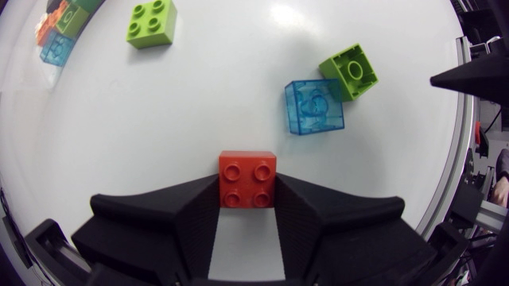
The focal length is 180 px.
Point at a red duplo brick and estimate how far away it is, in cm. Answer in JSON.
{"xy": [246, 166], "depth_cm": 9.3}
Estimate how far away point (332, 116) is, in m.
0.10
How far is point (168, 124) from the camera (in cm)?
11.6
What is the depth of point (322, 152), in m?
0.12
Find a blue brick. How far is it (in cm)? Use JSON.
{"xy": [313, 108], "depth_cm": 10.2}
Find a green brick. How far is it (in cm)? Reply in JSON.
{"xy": [347, 67], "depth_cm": 10.3}
